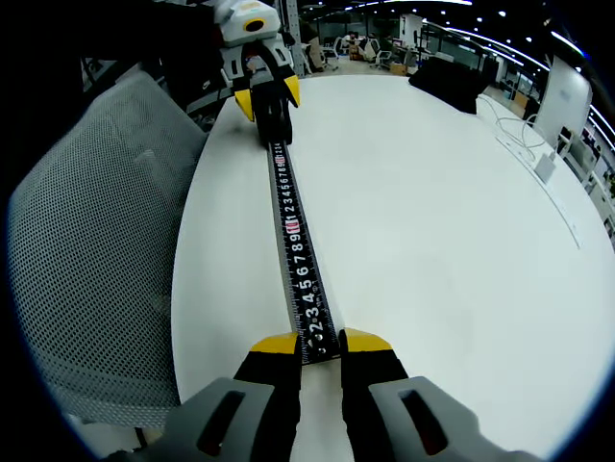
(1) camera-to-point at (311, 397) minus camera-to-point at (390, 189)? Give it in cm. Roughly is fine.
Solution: -9
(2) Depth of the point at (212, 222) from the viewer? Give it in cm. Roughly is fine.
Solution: 19
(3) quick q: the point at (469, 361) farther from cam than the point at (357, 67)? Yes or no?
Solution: no
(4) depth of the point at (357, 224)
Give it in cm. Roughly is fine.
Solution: 17
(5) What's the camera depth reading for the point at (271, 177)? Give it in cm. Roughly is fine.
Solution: 21
